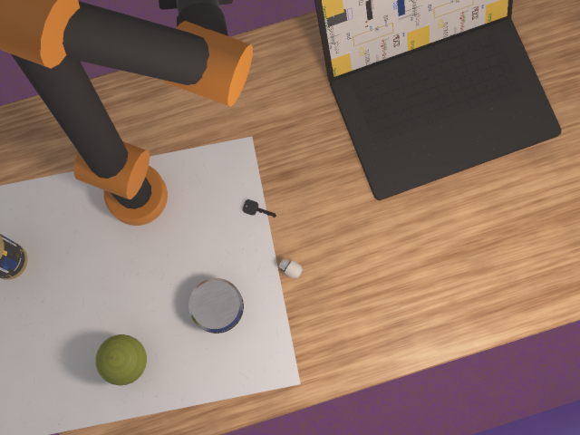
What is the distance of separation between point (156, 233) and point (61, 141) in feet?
0.752

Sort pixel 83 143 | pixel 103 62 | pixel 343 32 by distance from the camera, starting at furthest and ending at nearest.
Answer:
pixel 343 32 > pixel 83 143 > pixel 103 62

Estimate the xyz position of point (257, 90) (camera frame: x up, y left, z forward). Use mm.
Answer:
(216, 54, 1498)

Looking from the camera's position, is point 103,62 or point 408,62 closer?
point 103,62

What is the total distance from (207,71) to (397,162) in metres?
0.535

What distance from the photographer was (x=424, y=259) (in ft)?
4.685

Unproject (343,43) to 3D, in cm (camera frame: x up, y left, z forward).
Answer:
(27.9, -8.5, 142.3)

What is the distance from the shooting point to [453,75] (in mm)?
1481

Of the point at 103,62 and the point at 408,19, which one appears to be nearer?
the point at 103,62

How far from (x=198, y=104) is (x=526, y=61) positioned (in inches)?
21.90

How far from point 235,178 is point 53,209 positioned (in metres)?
0.304

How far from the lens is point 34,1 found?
32.15 inches

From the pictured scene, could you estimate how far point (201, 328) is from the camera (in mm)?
1385

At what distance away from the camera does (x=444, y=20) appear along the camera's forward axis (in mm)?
1454

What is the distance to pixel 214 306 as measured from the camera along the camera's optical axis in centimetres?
138.5

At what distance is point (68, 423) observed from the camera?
4.548ft

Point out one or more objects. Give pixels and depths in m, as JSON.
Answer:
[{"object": "plug", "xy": [291, 268], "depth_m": 1.405}, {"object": "key", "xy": [255, 208], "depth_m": 1.449}]

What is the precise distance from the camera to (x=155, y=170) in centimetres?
143.8
